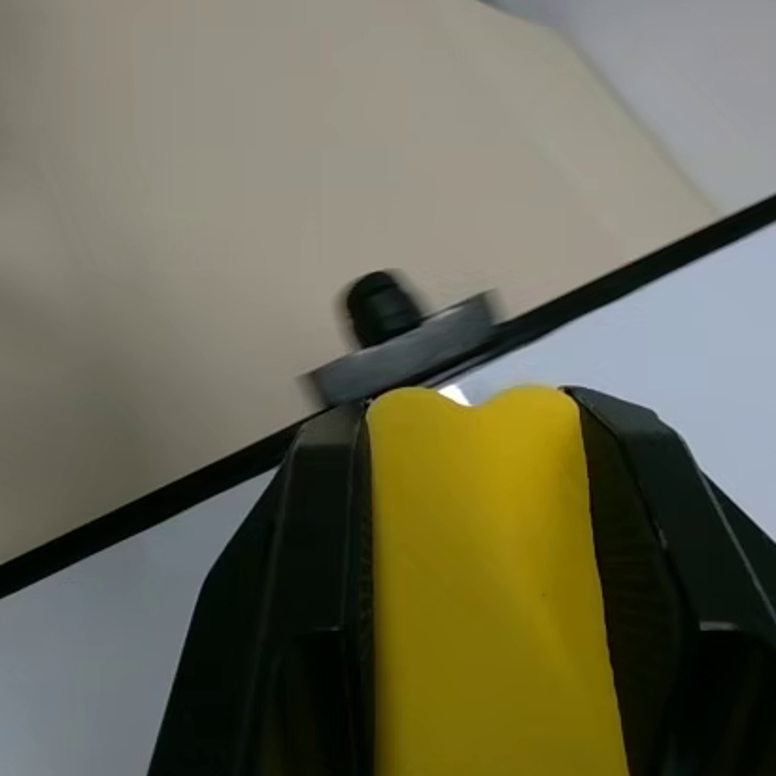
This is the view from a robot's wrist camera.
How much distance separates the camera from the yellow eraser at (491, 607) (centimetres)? 8.1 cm, roughly.
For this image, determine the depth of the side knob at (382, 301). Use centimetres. Its depth is about 13.1 cm.
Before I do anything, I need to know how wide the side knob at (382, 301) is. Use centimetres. 1.2 cm
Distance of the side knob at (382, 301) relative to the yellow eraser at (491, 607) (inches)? They're about 2.5 in apart.
